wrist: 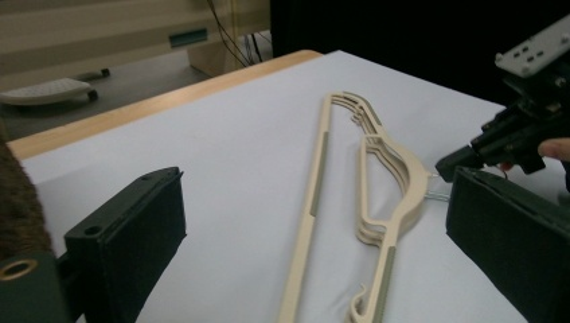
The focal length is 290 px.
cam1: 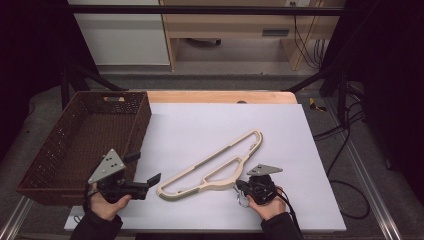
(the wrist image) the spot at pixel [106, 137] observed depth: 15.8 inches
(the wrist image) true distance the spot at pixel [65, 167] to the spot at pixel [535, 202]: 16.9 inches
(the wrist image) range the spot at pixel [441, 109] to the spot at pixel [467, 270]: 12.3 inches
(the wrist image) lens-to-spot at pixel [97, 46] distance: 48.7 inches
